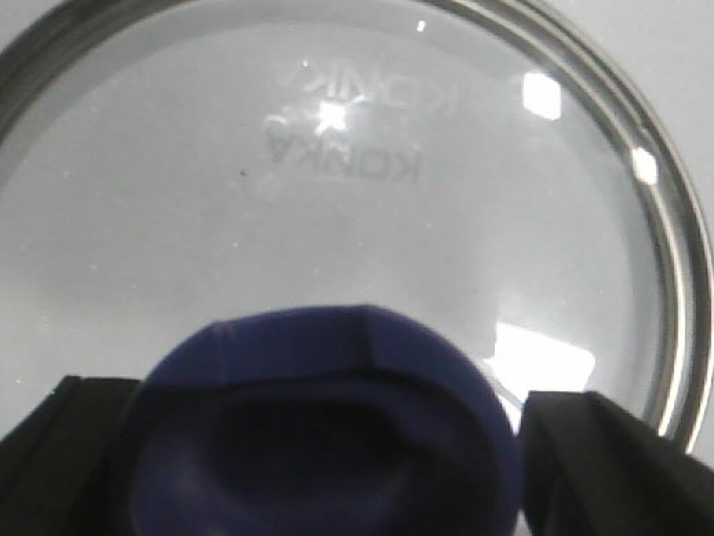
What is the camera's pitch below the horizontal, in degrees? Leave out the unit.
77
